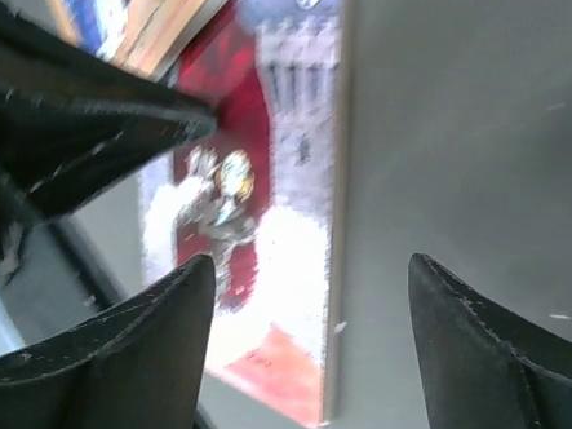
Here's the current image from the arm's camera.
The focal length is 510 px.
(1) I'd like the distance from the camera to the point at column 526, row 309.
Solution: 16.2 centimetres
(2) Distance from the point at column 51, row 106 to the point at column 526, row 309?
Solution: 16.6 centimetres
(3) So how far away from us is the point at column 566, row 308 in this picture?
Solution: 15.3 centimetres
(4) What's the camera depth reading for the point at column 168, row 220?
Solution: 27.0 centimetres
